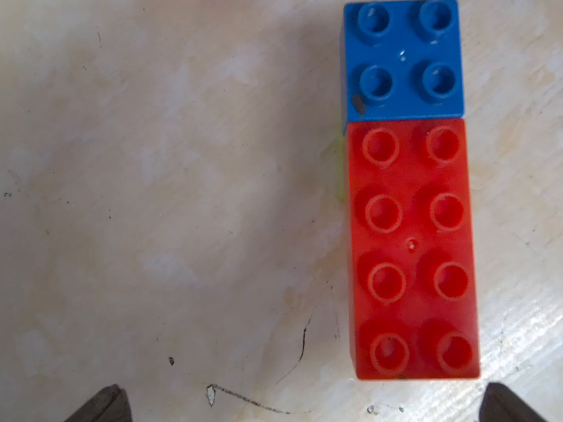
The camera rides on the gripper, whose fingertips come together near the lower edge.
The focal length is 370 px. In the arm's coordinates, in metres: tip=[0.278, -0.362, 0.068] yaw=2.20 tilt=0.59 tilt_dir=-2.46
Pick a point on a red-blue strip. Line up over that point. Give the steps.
Red-blue strip: pixel (410, 193)
Going straight down, the gripper lands at: (303, 350)
Gap right in the picture ≈ 0.030 m
Gap up in the picture ≈ 0.052 m
Picture right, in the arm's axes = (cos(yaw), sin(yaw)) = (cos(2.20), sin(2.20)) = (-0.589, 0.808)
Picture up, in the arm's axes = (-sin(yaw), cos(yaw)) = (-0.808, -0.589)
Move = gap right × picture right + gap up × picture up = 0.030 × (-0.589, 0.808) + 0.052 × (-0.808, -0.589) = (-0.060, -0.006) m
Target = tip + move = (0.278, -0.362) + (-0.060, -0.006) = (0.218, -0.368) m
Distance to move = √((-0.060)² + (-0.006)²) = 0.060 m
Lined up before the move (within 0.02 m)? 0.060 ≥ 0.02, so no
